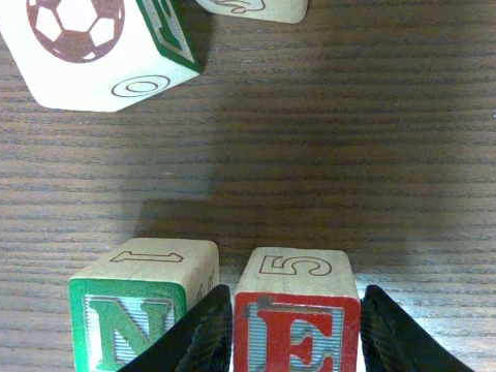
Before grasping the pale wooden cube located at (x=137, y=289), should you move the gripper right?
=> Nope.
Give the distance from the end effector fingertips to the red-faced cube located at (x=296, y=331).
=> 1.8 cm.
